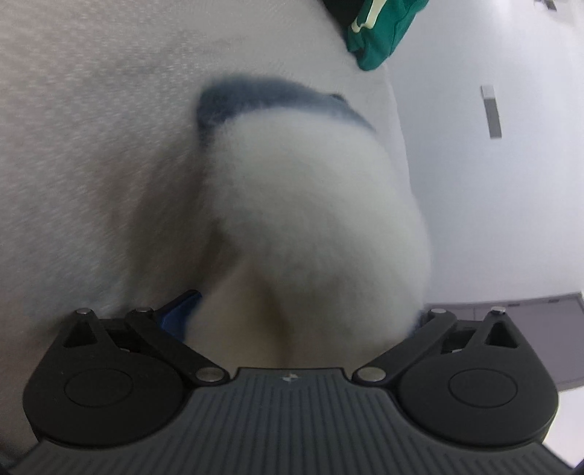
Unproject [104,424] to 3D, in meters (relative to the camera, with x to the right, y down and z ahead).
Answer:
(-0.040, 0.041, 0.035)

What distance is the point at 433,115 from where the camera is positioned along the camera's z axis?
4.926 feet

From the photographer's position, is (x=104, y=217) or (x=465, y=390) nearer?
(x=465, y=390)

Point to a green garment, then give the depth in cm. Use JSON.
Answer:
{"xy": [379, 33], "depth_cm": 40.2}

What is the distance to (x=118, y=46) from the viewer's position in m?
0.094

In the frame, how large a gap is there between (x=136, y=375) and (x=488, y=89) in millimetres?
1996

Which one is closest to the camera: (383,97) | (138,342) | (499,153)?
(138,342)

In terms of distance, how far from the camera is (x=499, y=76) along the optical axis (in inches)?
46.64

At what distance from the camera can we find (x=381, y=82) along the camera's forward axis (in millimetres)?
639

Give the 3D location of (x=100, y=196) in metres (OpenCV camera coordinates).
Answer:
(-0.086, -0.014, 0.099)

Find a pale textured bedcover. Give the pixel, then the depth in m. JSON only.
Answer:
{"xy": [91, 128], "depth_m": 0.091}

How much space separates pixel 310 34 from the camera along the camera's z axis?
0.955ft

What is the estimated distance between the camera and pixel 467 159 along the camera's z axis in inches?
58.63

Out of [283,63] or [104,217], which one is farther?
[283,63]

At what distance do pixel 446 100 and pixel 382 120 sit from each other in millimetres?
1288

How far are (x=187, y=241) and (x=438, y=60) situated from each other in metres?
1.909

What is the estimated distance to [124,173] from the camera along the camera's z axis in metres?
0.109

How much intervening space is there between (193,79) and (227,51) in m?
0.045

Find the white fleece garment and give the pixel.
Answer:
(313,219)

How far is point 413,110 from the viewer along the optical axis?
155.1 cm
